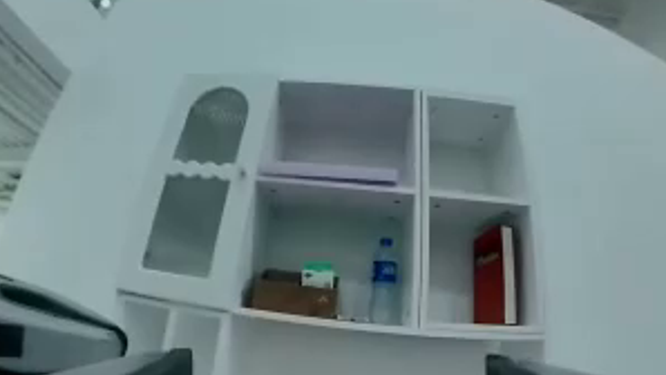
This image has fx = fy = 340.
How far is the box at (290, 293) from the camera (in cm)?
79.2
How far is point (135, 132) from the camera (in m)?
1.320
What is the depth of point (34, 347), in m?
0.132
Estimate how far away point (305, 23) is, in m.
1.506
